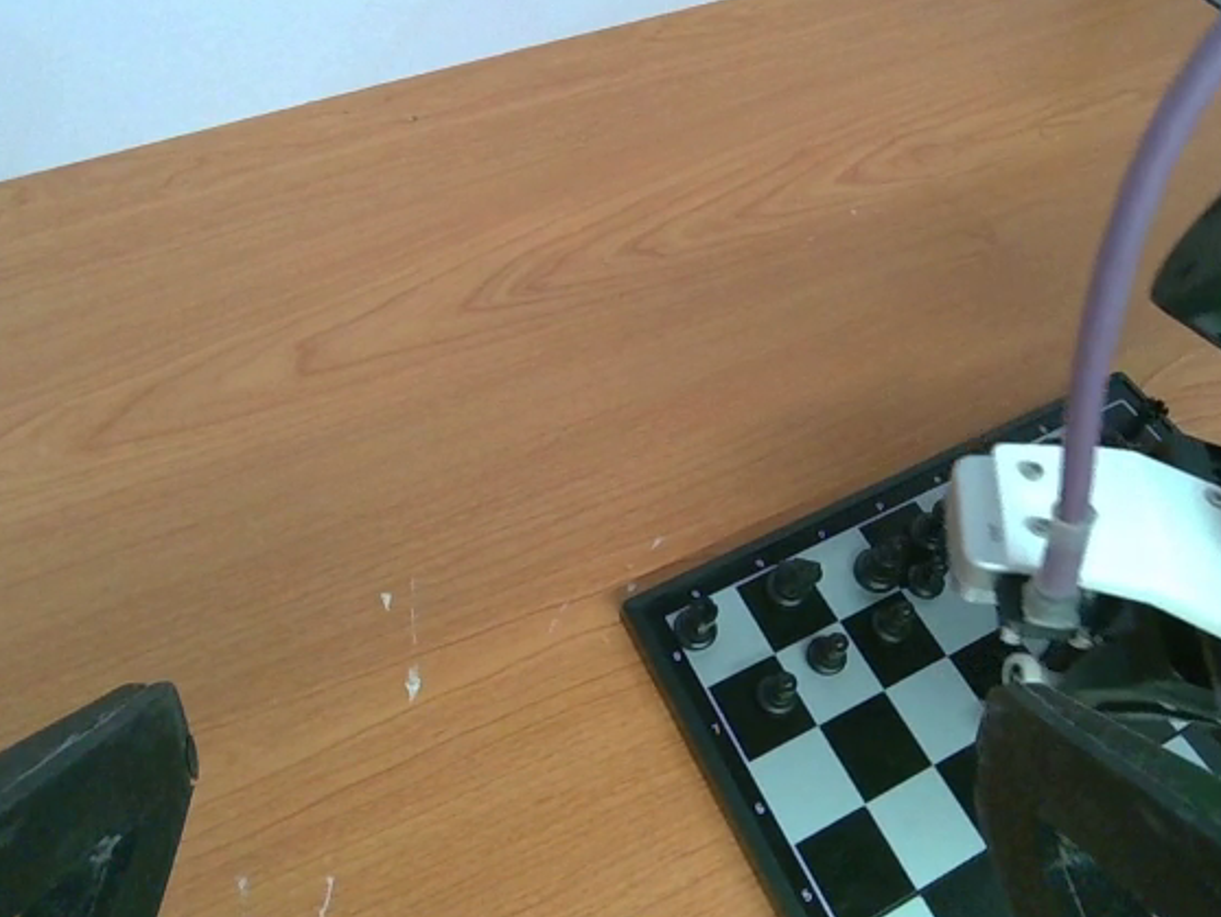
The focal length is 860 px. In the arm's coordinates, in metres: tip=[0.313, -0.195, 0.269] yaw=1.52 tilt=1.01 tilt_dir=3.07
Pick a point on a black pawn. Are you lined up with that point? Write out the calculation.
Black pawn: at (826, 655)
Spot straight below the gripper: (562, 906)
Offset right in the picture ≈ 0.104 m
Offset up in the picture ≈ 0.086 m
Picture right, in the arm's axes = (cos(yaw), sin(yaw)) = (cos(1.52), sin(1.52)) = (0.051, 0.999)
Picture up, in the arm's axes = (-sin(yaw), cos(yaw)) = (-0.999, 0.051)
Move = offset right × picture right + offset up × picture up = 0.104 × (0.051, 0.999) + 0.086 × (-0.999, 0.051) = (-0.081, 0.108) m
New position = tip + move = (0.313, -0.195) + (-0.081, 0.108) = (0.232, -0.087) m
Length of the move = √((-0.081)² + 0.108²) = 0.135 m
Lined up (within 0.02 m)? 0.135 ≥ 0.02, so no
